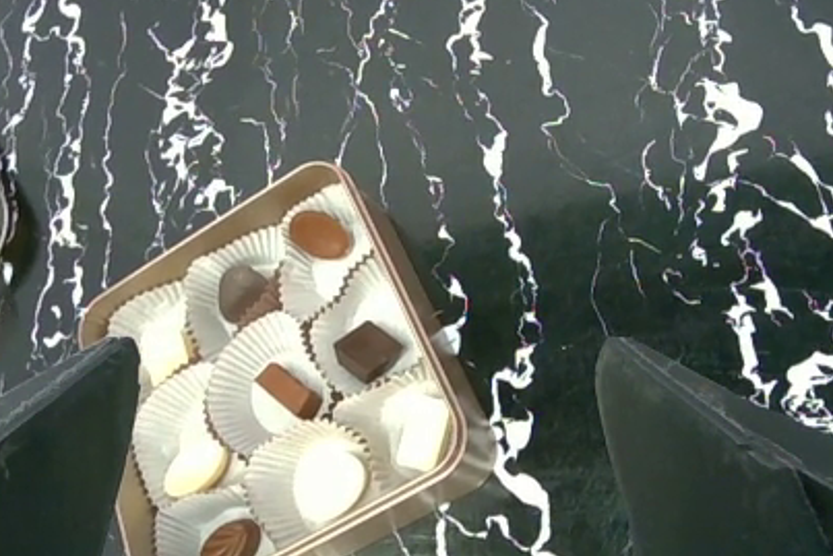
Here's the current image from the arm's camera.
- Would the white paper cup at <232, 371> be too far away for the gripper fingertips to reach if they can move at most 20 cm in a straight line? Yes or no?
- yes
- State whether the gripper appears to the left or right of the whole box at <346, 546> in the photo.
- right
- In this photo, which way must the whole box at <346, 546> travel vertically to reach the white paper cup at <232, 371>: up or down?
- up
